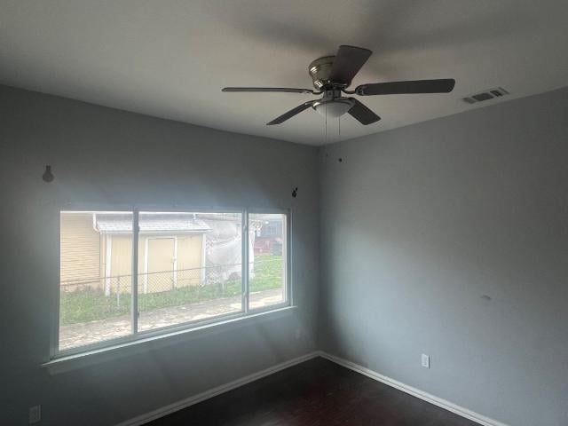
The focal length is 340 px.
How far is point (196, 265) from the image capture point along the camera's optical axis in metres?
3.41

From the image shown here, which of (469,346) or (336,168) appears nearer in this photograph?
(469,346)

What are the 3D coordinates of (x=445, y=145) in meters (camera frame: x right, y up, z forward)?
(1.51, 0.62, 3.17)

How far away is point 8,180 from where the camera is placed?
242 centimetres

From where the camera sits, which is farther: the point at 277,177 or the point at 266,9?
the point at 277,177

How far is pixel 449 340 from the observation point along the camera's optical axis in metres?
3.12

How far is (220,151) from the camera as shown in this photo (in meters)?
3.57

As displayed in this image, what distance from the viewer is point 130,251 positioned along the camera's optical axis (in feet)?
9.86

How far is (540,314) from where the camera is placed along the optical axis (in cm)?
260

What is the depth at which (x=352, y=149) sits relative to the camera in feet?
13.1

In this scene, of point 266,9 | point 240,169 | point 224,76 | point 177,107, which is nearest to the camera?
point 266,9

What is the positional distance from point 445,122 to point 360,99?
3.34 feet

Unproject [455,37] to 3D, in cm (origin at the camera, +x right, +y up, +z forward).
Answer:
(91, 93, 181)

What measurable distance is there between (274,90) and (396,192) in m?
2.22

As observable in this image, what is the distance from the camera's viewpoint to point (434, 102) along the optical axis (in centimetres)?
280

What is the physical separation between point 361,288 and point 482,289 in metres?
1.29

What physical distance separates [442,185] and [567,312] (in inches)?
53.1

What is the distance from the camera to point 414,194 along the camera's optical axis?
3424 mm

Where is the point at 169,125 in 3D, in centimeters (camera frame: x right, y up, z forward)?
(-109, 83, 321)

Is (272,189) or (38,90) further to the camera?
(272,189)

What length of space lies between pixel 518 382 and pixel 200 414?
2663 mm

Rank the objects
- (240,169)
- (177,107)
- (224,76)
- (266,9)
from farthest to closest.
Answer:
(240,169) > (177,107) > (224,76) > (266,9)

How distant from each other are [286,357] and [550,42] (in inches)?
145
